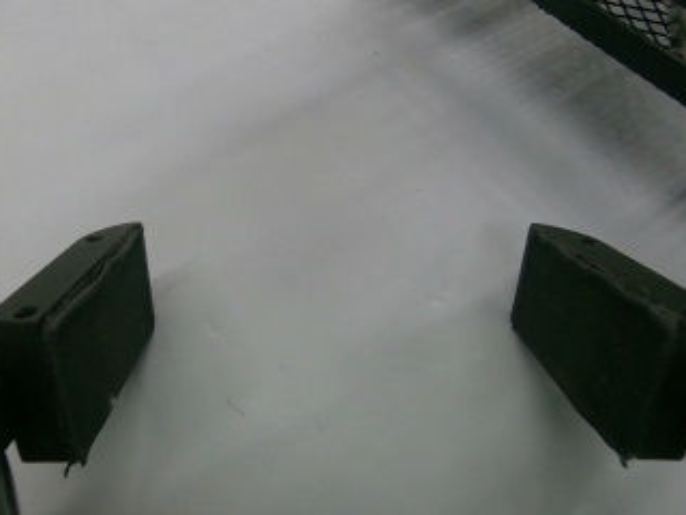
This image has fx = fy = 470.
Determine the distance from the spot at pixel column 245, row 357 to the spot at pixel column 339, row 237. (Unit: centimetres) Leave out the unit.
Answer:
5
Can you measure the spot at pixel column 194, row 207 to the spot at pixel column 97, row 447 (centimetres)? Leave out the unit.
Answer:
7
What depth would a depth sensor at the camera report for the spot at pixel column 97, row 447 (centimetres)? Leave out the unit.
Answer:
11
